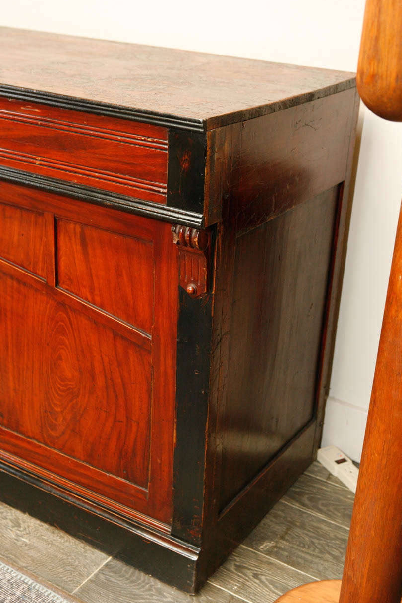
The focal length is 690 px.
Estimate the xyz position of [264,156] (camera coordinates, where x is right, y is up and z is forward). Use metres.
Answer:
(0.12, 0.28, 1.34)

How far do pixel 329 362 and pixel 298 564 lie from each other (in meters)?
0.60

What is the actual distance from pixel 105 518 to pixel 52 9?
1.57 meters

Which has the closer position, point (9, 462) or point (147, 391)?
point (147, 391)

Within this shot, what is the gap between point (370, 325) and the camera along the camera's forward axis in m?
1.96

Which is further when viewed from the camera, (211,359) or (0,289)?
(0,289)

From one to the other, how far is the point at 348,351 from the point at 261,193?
2.64ft

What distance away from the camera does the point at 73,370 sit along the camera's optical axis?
1578 millimetres

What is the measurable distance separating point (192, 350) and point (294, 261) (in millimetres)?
409

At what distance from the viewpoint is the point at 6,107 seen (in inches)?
53.9

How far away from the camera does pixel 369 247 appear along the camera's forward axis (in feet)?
6.23

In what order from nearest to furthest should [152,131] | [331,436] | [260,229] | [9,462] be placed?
[152,131], [260,229], [9,462], [331,436]

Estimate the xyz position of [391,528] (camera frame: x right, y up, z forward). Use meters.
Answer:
(0.30, -0.35, 1.07)

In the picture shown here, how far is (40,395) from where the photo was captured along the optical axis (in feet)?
5.44

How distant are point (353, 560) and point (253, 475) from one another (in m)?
0.59

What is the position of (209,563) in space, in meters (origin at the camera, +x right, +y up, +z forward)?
(0.02, -0.61, 1.59)

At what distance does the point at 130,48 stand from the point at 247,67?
395mm

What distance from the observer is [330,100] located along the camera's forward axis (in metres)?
1.54

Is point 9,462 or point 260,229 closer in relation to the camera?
point 260,229

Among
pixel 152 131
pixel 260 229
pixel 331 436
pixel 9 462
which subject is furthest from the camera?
pixel 331 436

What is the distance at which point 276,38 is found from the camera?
6.06 feet

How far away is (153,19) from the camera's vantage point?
2.01 m

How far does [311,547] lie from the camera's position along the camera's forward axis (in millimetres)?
1742
